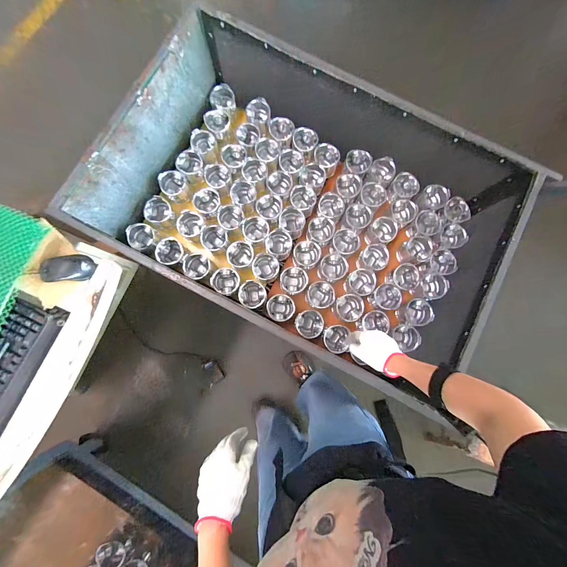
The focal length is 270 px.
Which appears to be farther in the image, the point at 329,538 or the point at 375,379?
the point at 375,379

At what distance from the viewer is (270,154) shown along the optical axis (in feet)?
3.224

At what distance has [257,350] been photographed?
126.3cm

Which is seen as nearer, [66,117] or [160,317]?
[160,317]

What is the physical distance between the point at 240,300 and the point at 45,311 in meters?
0.482

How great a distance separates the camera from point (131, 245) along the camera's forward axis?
2.911ft

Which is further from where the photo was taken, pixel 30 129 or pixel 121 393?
pixel 30 129

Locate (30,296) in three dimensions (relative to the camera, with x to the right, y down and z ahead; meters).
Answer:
(-0.575, 0.030, 0.615)

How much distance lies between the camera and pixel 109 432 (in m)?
1.190

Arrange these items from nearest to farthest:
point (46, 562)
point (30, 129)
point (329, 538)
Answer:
point (329, 538), point (46, 562), point (30, 129)

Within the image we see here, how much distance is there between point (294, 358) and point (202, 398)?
47.0cm

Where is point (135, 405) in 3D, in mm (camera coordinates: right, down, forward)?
(-684, 567, 1253)

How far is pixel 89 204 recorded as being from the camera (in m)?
0.750

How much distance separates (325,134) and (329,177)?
0.154 meters

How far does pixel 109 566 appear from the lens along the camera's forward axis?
834 millimetres

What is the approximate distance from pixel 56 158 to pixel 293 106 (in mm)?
1618

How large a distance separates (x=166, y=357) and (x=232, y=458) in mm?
952

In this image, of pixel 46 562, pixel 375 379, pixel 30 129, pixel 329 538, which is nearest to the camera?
pixel 329 538

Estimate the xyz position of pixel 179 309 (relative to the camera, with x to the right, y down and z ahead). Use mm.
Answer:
(-503, 123, 1307)

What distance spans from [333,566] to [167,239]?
0.880m

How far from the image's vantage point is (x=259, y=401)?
1238mm

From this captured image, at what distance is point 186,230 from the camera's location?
2.994ft

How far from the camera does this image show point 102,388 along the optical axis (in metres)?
1.264
